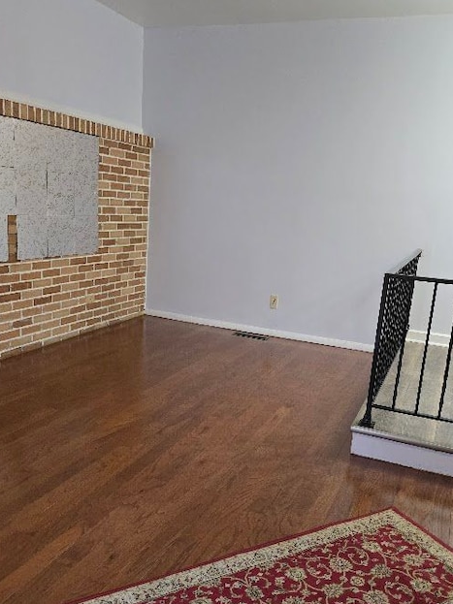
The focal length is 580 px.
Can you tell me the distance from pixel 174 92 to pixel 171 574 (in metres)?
4.53

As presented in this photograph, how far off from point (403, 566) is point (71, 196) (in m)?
3.66

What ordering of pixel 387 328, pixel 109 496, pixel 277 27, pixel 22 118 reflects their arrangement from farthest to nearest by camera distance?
pixel 277 27 → pixel 22 118 → pixel 387 328 → pixel 109 496

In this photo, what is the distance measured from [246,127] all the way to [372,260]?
5.29ft

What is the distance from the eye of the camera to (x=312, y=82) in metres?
4.88

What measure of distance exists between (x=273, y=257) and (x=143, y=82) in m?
2.05

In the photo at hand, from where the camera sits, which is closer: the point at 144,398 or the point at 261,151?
the point at 144,398

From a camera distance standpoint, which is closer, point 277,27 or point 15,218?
point 15,218

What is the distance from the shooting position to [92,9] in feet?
15.6

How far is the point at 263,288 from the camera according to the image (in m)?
5.29

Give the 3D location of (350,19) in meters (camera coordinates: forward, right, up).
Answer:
(4.68, 0.98, 2.23)

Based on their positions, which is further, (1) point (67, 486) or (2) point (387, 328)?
(2) point (387, 328)

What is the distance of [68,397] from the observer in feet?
11.3

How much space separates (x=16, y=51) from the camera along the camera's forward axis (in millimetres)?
4033

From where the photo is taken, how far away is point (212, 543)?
2.08m

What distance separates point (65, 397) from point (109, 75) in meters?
2.99

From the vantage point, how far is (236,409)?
3.39m

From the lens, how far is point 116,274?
533 centimetres

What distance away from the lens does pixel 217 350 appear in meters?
4.63

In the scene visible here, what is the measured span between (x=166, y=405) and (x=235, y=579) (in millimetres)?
1582

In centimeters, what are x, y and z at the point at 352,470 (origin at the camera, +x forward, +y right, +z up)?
(272, 61, -81)

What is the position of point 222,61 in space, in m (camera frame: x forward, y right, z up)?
(5.17, -0.03, 2.09)

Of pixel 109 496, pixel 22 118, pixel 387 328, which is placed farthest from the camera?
pixel 22 118
